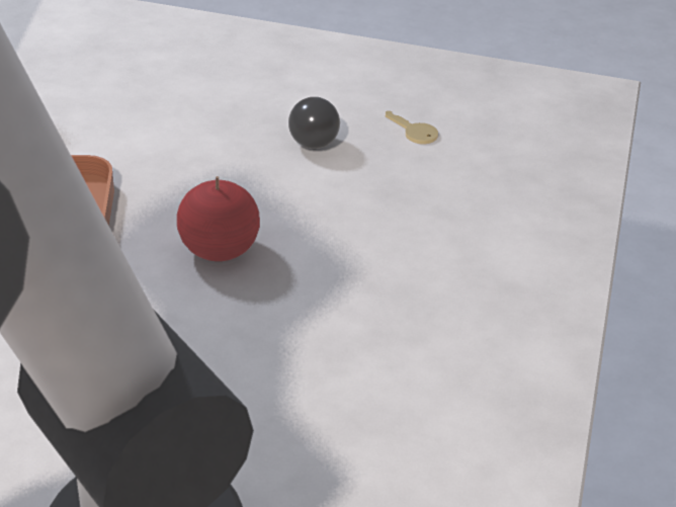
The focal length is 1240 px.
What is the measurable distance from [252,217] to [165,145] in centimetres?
17.5

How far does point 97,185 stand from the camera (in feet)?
3.168

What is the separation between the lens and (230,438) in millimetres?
600

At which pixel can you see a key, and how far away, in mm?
[415,130], 1046 mm

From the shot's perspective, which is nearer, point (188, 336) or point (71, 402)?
point (71, 402)

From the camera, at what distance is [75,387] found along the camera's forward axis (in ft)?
1.791

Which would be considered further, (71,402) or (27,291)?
(71,402)

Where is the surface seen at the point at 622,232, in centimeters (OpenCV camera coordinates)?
(46.3, -3.5, 200.7)

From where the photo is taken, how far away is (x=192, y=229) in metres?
0.870

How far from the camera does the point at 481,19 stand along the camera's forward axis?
258.0 cm

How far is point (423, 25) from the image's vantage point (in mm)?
2549

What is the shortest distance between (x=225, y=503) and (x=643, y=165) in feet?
5.347

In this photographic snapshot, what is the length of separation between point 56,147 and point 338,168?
53.5 centimetres

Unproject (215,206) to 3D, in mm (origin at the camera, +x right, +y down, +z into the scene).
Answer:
(-86, -33, 867)

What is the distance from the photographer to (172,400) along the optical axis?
566 millimetres

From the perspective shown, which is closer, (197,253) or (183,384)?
(183,384)

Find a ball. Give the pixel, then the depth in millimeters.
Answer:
[314, 122], 995 millimeters

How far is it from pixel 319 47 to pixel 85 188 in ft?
2.236

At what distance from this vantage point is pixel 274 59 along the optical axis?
1.141 metres
